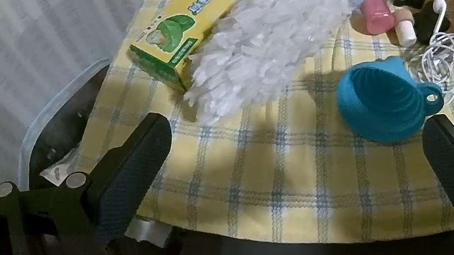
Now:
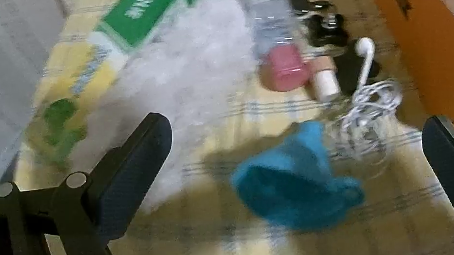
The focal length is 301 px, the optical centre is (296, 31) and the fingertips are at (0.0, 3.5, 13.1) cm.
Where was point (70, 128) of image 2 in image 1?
[188, 37]
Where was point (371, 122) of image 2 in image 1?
[443, 62]
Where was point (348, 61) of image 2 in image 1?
[424, 17]
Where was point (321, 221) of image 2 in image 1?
[401, 134]
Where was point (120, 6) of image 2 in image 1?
out of view
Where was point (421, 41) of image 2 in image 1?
out of view
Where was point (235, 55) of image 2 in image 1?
out of view
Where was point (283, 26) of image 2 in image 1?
out of view
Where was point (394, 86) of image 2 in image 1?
out of view
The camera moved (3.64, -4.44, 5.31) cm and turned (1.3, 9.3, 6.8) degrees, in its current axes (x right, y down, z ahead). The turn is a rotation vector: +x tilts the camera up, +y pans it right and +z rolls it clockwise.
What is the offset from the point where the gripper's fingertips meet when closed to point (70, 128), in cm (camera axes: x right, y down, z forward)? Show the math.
Match in image 1: (188, 37)
Lens distortion: too large to triangulate
Estimated depth ≈ 15.3 cm
Right of the camera ≈ -15.2 cm
Down from the camera ≈ 6.6 cm
Offset = (right, down, depth) - fingertips = (-15.2, 6.6, 15.3) - (0.0, 3.5, 13.1) = (-15.2, 3.1, 2.2) cm
Would the fingertips close on that exact spot? no
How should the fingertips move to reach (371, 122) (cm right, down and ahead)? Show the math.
Match in image 1: (443, 62)
Lens distortion: noticeable, but triangulation still works here
With the camera's turn undone = (443, 62) rotated by (-1.3, -9.3, -6.8) degrees = (390, 53)
Shift in y = 53 - 122 = -69 px
Pixels from centre = 53 - 31 = 22 px
Depth = (focal length · move down - pixels from centre · move ahead) / shift = (301 · (-4.44) - 22 · 5.31) / (-69) = (-1336.44 - 116.82) / (-69) = -1453.26 / (-69) = 21.1 cm
Right of the camera ≈ 5.6 cm
Down from the camera ≈ 6.8 cm
Offset = (right, down, depth) - fingertips = (5.6, 6.8, 21.1) - (0.0, 3.5, 13.1) = (5.6, 3.3, 8.0) cm
Would the fingertips close on that exact spot? no
